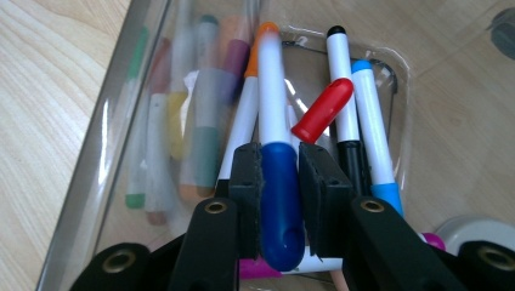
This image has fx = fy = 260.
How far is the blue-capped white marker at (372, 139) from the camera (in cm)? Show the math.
Real size ≈ 1.4 cm
Edges: (364, 141), (385, 137)
Size in pixels = √((385 - 364)² + (141 - 137)²) = 21 px
Depth = focal length · real size / size in pixels = 260 · 1.4 / 21 = 17.3 cm
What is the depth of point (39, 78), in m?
0.198
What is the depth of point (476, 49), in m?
0.213
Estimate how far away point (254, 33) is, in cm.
19.7
